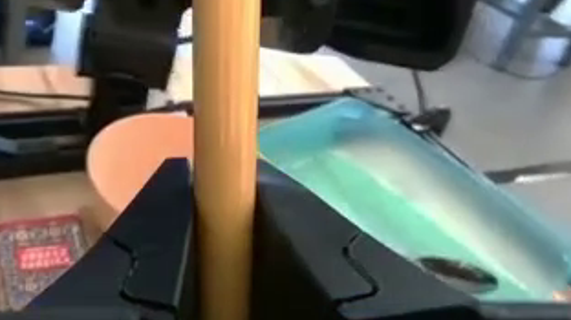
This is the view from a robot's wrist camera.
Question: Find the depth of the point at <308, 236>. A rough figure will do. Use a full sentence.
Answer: Measured from the camera, the point at <308, 236> is 77 millimetres away.

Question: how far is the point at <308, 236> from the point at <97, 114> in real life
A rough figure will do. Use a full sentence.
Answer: Measured in 3D, the distance from the point at <97, 114> to the point at <308, 236> is 483 millimetres.

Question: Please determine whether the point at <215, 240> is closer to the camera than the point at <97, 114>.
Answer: yes

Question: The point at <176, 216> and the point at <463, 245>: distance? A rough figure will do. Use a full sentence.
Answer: Going straight from the point at <176, 216> to the point at <463, 245> covers 576 millimetres.

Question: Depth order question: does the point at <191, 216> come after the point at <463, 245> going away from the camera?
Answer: no

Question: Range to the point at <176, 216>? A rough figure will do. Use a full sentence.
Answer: The camera depth at the point at <176, 216> is 80 millimetres.

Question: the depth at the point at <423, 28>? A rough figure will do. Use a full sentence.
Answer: From the lens, the point at <423, 28> is about 191 millimetres away.

